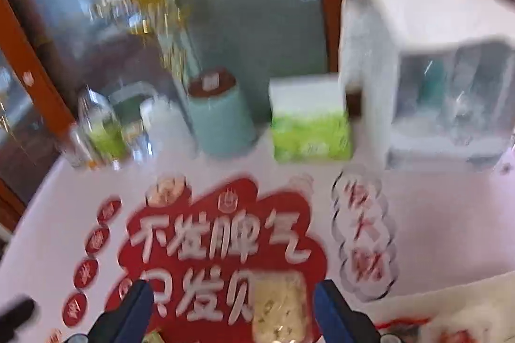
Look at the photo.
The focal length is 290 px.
> check: width of the teal canister located at x=223, y=117 < 6 cm? True or false?
false
> For the log: distance between the teal canister located at x=223, y=117 and the green tissue box located at x=310, y=124?
~14.3 cm
> How far does the green tissue box located at x=310, y=124 lie from the point of view of this shot?
~43.8 cm
